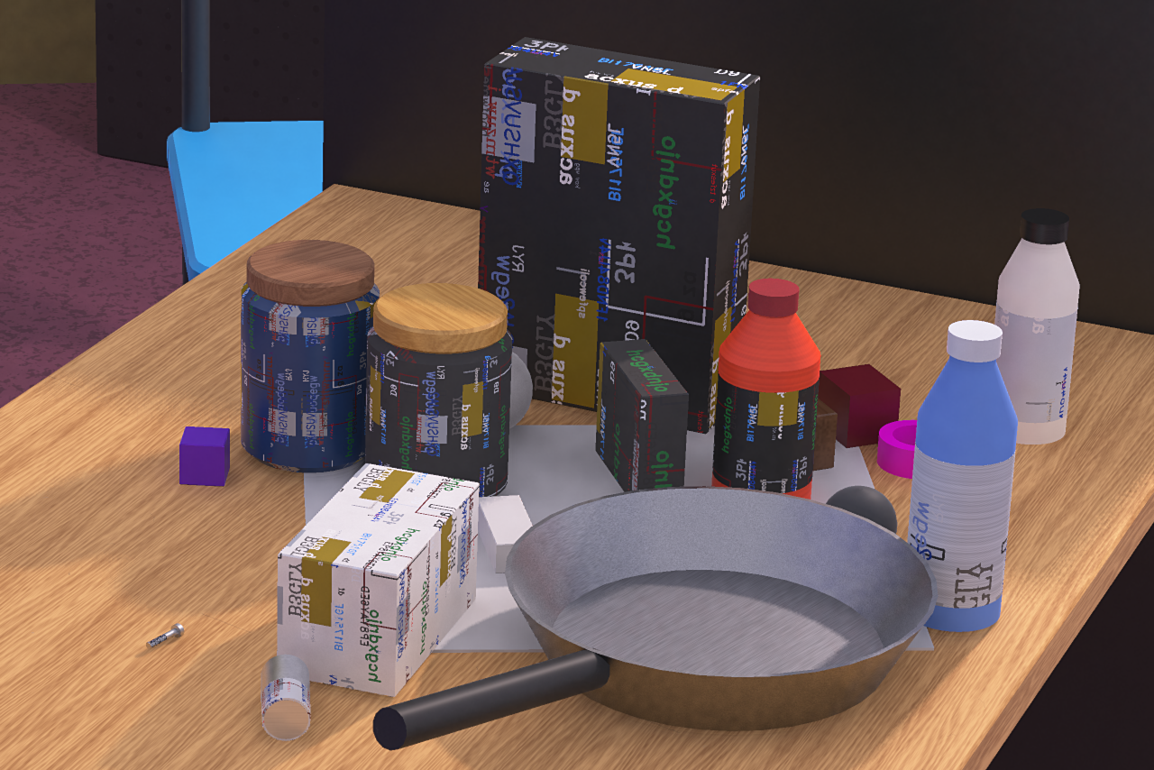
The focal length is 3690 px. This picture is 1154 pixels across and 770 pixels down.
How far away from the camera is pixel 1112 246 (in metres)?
2.520

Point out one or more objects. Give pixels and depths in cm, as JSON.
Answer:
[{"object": "box", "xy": [379, 578], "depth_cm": 197.0}, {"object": "jar", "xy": [306, 354], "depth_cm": 222.2}]

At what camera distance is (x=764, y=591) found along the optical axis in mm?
2123

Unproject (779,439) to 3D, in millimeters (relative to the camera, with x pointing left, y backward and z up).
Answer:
(-121, -2207, -33)

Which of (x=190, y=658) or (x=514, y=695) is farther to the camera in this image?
(x=190, y=658)

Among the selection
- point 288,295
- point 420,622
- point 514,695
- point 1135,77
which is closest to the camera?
point 514,695

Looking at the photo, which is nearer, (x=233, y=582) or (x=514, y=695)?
(x=514, y=695)

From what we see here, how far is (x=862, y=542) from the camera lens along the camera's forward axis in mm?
2116

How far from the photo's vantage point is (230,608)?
209.0 cm

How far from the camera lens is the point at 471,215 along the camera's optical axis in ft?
8.828

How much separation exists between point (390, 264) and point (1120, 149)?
513 millimetres

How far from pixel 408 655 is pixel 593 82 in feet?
1.455

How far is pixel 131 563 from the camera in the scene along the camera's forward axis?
2139 millimetres

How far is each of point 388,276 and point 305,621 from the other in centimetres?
61.3

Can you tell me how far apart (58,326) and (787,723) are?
2531 mm

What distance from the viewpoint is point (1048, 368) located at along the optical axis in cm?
232.6

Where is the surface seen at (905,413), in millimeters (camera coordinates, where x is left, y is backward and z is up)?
(-212, -2384, -18)

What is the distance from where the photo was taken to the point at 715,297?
2301mm
